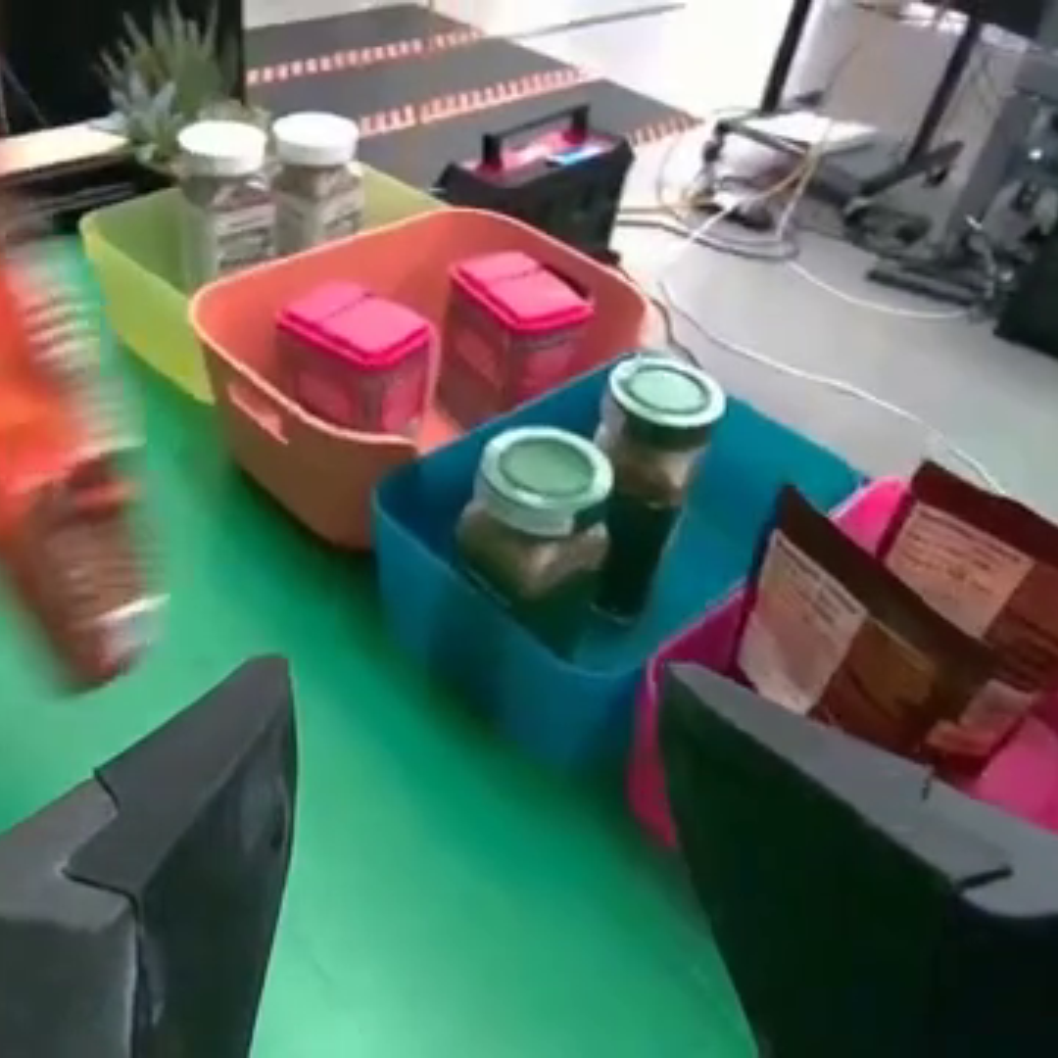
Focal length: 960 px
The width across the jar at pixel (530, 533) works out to 5 centimeters.
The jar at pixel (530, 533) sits 32 centimeters from the camera.
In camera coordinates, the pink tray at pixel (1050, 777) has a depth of 37 centimeters.
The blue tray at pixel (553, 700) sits 34 centimeters from the camera.
